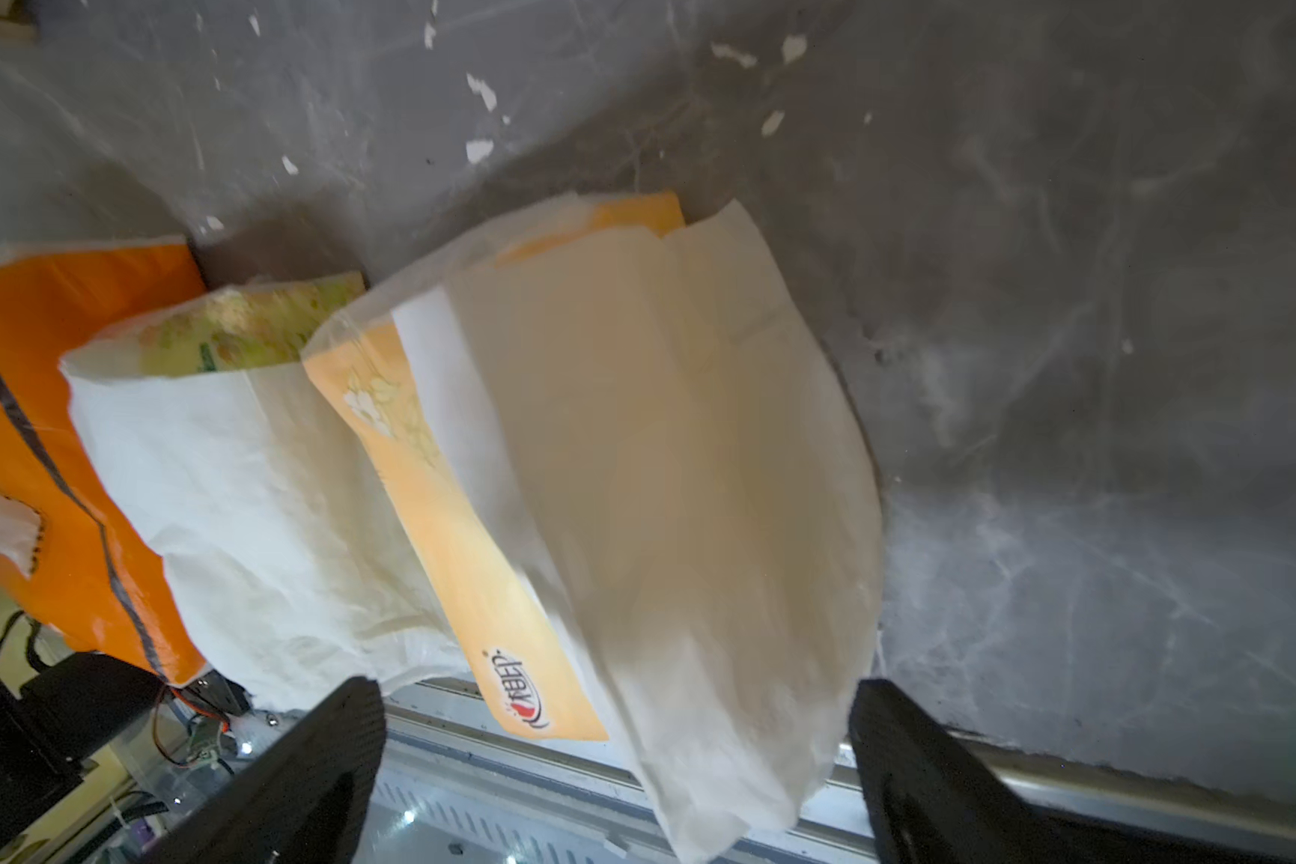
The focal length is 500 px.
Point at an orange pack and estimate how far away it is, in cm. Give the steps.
Position in the image: (11, 506)
Opposite edges: (49, 625), (50, 249)
Span in the image = √((50 - 49)² + (625 - 249)²) = 376 px
Real span ≈ 13.6 cm
Distance from the camera = focal length · real span / span in the image = 500 · 13.6 / 376 = 18.1 cm
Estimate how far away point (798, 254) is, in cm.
12.4
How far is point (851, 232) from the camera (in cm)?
11.8
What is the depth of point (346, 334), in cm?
12.1
